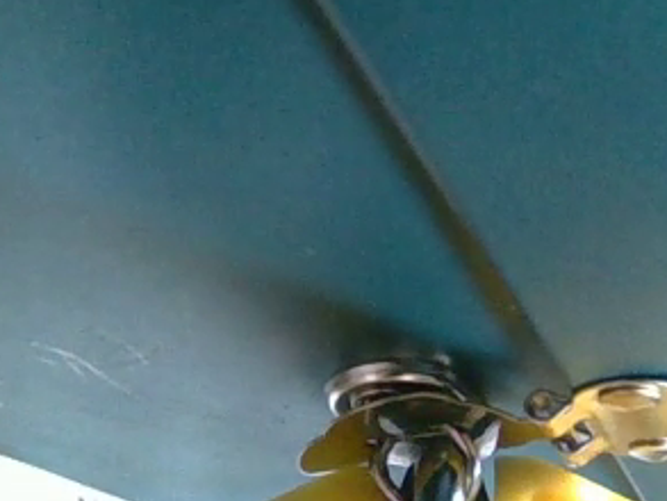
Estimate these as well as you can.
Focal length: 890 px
**Work out how far the surface at x=649, y=278 is from the camera's viewpoint. Answer in centimeters. Roughly is fine.**
about 6 cm

**What's the depth to the surface at x=199, y=493, in centimeters? Roughly is fine.**
about 13 cm

**What distance is the surface at x=649, y=251 from the camera at, in centimeters? Roughly is fine.**
about 6 cm

**Which is the far one, the surface at x=217, y=367 or the surface at x=328, y=244?**
the surface at x=217, y=367

**I need the actual distance from the surface at x=456, y=345 to the surface at x=240, y=490, not the on-screen one. Answer in centimeters. Roughly is fine.**
about 6 cm

**Pick the farther one: the surface at x=456, y=345 or the surface at x=240, y=490.**
the surface at x=240, y=490

